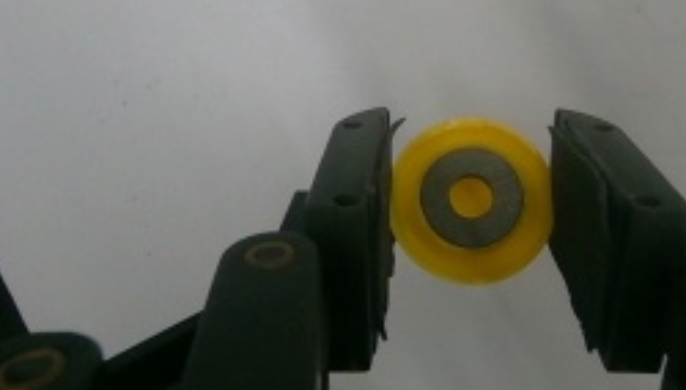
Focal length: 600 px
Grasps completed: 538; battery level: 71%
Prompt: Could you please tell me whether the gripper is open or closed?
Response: Partly open, around an object.

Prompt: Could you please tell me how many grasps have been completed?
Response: 538 grasps have been completed.

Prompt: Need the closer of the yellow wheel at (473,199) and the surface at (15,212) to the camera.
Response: The yellow wheel at (473,199), I think.

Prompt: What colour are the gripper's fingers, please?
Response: The gripper's fingers are black.

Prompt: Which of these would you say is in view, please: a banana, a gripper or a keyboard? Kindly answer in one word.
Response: Gripper

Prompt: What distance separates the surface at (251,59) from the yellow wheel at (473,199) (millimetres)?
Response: That's roughly 96 mm.

